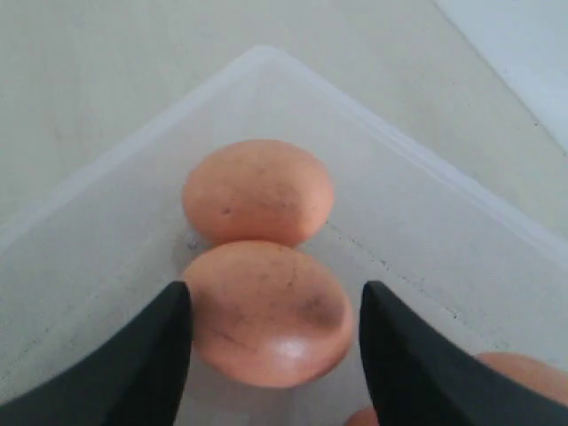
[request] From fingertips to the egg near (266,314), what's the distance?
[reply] Something like 0.009 m.
